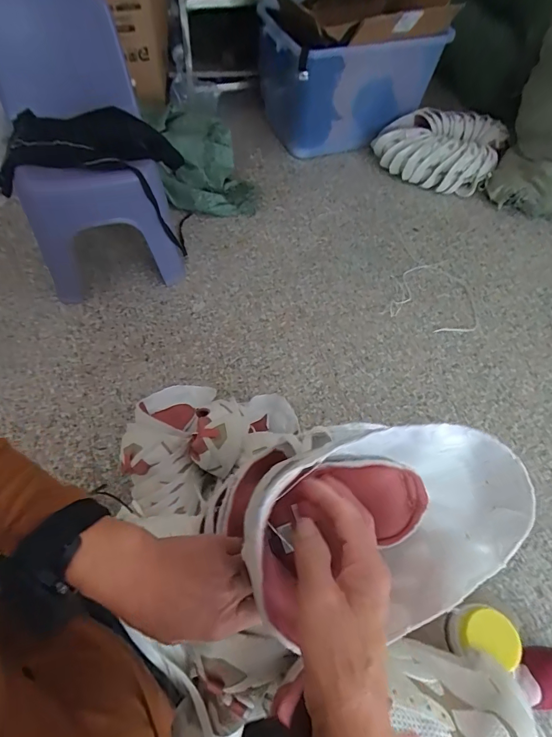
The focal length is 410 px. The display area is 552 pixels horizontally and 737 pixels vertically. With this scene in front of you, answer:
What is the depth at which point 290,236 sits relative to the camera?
50.36 inches

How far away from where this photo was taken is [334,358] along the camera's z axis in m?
1.06

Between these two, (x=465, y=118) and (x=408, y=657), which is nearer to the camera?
(x=408, y=657)

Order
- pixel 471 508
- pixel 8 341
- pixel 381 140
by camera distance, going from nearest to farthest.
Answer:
pixel 471 508 → pixel 8 341 → pixel 381 140

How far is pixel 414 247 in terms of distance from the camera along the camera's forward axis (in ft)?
4.22

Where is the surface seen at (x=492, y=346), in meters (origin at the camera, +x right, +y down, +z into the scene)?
(0.579, -0.058, 1.108)

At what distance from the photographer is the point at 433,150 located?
1.34 m

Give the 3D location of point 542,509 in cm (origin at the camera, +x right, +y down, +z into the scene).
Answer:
(56.9, 30.1, 88.8)

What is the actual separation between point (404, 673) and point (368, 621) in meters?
0.18

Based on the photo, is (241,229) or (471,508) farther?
(241,229)

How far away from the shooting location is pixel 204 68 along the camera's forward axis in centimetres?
139.2

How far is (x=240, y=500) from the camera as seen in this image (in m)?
0.39

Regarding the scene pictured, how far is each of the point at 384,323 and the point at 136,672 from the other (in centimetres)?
96.7

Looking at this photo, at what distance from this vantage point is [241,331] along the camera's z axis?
109.5cm

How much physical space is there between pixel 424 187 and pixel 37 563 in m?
1.50

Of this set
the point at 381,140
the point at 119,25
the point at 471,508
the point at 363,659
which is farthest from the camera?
the point at 381,140

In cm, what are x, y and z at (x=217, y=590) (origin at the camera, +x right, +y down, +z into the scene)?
(-4.6, 17.5, 31.8)

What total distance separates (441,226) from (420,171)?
8.02 inches

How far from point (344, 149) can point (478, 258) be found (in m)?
0.63

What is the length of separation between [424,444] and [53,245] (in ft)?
3.70

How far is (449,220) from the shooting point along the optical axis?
1.35 meters

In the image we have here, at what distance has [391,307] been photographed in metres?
1.16

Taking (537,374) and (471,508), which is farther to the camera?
(537,374)
